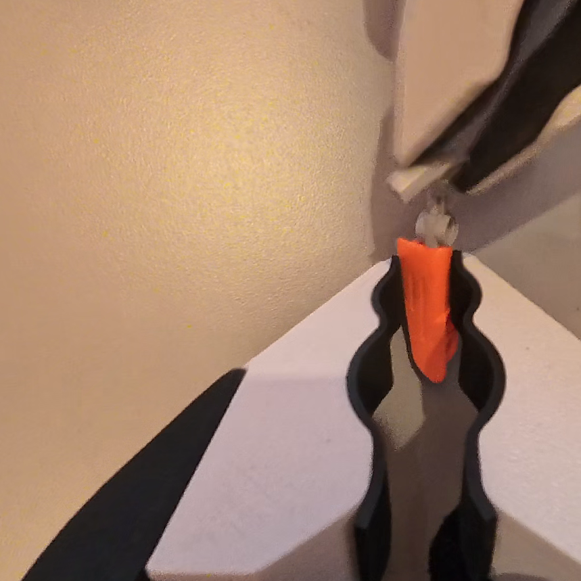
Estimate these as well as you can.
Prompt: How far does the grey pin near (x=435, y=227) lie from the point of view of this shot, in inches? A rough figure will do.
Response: 5 in

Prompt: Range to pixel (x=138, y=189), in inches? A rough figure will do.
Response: 6 in

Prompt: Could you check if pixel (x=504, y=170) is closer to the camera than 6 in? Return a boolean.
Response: true

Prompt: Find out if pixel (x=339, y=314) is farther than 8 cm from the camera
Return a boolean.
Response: true

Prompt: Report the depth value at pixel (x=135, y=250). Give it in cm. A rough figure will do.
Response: 15 cm

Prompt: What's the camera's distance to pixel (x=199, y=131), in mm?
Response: 154 mm

